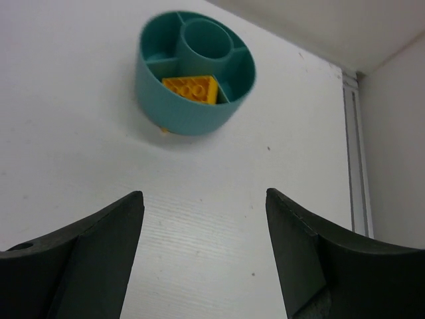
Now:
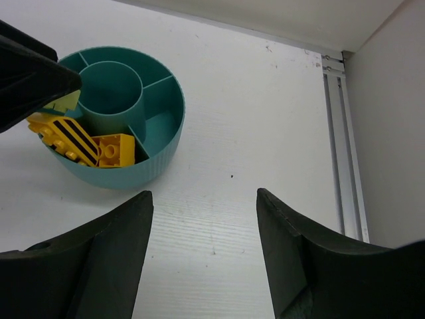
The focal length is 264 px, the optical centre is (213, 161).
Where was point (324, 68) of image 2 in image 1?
[343, 81]
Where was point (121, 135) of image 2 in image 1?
[210, 78]
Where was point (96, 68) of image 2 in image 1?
[198, 23]
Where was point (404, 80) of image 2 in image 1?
[411, 98]
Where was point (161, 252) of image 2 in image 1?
[209, 196]
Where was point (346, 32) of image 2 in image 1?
[364, 56]
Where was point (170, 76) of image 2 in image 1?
[246, 48]
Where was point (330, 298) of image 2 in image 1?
on the gripper
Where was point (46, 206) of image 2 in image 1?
[114, 138]
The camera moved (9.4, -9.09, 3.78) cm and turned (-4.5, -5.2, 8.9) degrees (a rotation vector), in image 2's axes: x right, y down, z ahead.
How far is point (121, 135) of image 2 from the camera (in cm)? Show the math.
Same point in image 1: (210, 78)
Lens distortion: small
Without the rotation = (210, 78) rotated by (4.5, 5.2, -8.9) degrees = (219, 54)
Disparity in x = 219 - 121 = 98 px
Pixels from centre = 219 - 213 = 6 px
Depth = (focal length · move right - pixels from centre · move ahead) / disparity = (264 · 9.4 - 6 · 3.78) / 98 = (2481.6 - 22.68) / 98 = 2458.92 / 98 = 25.1 cm
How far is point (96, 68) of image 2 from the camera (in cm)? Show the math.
Same point in image 1: (198, 23)
Lens distortion: small
Without the rotation = (198, 23) rotated by (4.5, 5.2, -8.9) degrees = (198, -1)
Disparity in x = 198 - 96 = 102 px
Pixels from centre = 198 - 213 = -15 px
Depth = (focal length · move right - pixels from centre · move ahead) / disparity = (264 · 9.4 - (-15) · 3.78) / 102 = (2481.6 - (-56.7)) / 102 = 2538.3 / 102 = 24.9 cm
